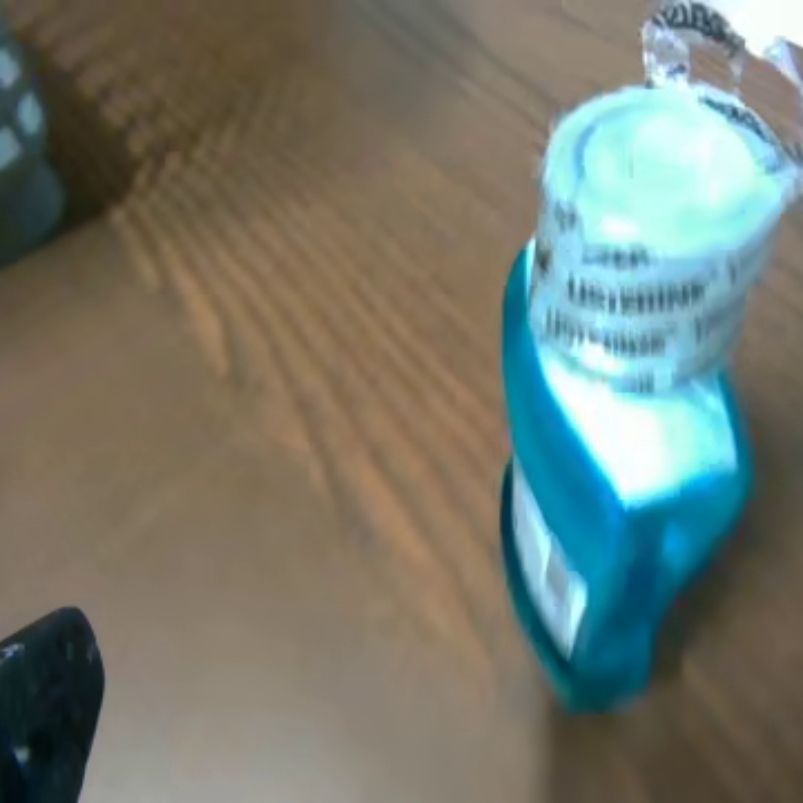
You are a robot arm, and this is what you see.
How far are the fingers' ends from the upright blue bottle at (x=634, y=458), in millimeters?

53 mm.

